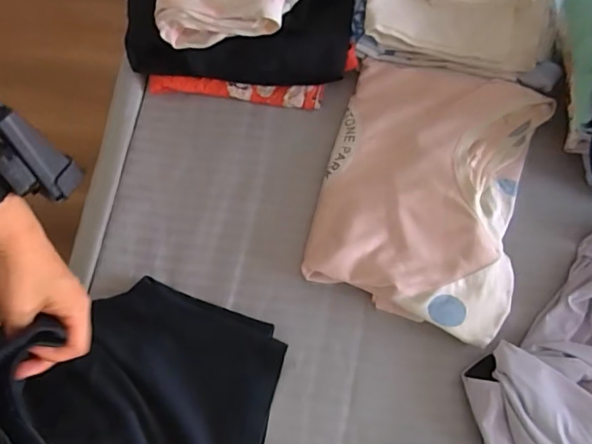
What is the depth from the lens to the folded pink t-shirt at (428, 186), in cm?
55.0
